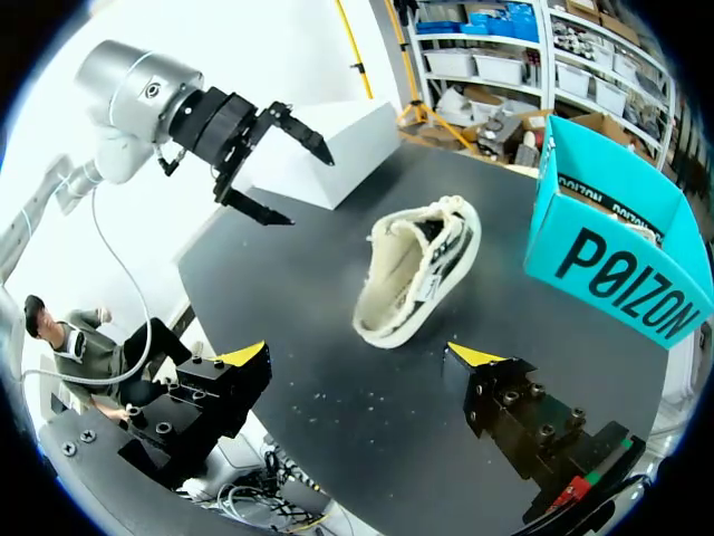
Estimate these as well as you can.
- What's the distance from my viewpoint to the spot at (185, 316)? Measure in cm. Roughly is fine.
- About 142 cm
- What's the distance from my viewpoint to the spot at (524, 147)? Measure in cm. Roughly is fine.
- About 121 cm
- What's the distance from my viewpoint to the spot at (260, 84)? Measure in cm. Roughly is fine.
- About 115 cm
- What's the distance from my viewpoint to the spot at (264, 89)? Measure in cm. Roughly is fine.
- About 120 cm
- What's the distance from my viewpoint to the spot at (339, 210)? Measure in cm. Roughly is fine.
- About 49 cm
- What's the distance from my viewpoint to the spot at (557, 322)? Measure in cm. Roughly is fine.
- About 23 cm
